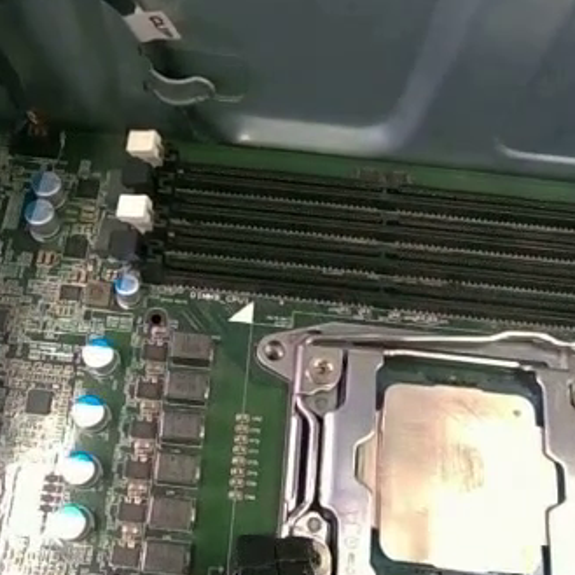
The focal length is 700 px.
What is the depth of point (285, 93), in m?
0.19
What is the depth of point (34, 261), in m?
0.19
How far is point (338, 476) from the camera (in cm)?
16.7
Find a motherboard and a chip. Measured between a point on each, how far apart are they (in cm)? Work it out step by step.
Motherboard: at (102, 476), depth ≈ 17.1 cm
Chip: at (187, 385), depth ≈ 17.4 cm
Difference across the image ≈ 3.1 cm
Depth difference = 17.4 − 17.1 = 0.3 cm
Straight-line distance = √(difference across the image² + depth difference²) = √(3.1² + 0.3²) = 3.1 cm
